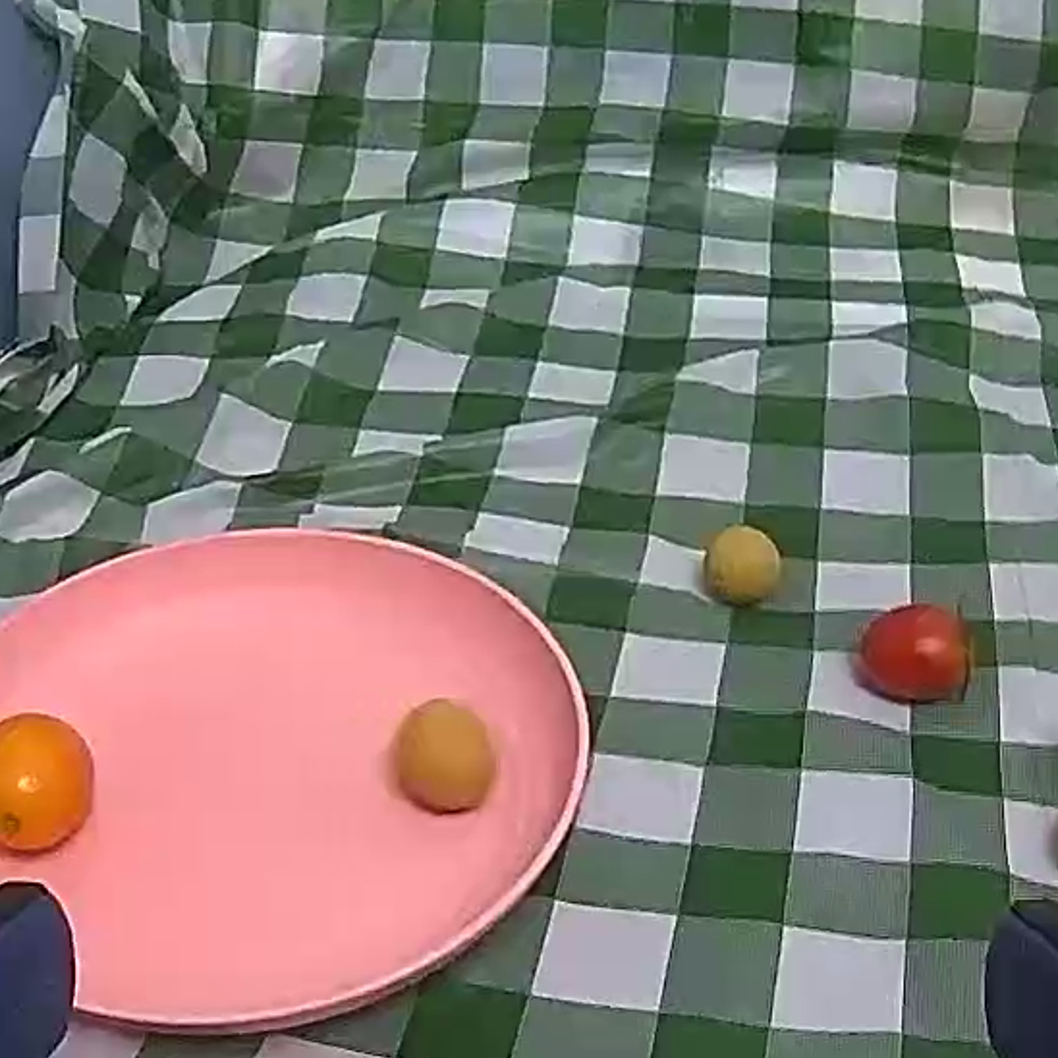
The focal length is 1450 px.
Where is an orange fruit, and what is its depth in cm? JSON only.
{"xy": [31, 780], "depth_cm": 38.9}
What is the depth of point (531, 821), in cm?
39.8
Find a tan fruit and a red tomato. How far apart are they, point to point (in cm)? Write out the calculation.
Tan fruit: at (445, 755), depth ≈ 41.0 cm
Red tomato: at (914, 649), depth ≈ 44.3 cm
Gap in the image plane ≈ 14.7 cm
Depth gap = 44.3 - 41.0 = 3.3 cm
Total distance = √(gap in the image plane² + depth gap²) = √(14.7² + 3.3²) = 15.1 cm
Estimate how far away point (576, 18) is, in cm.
70.4
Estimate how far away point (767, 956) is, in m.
0.370
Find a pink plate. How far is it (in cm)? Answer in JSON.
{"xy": [240, 914], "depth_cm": 38.1}
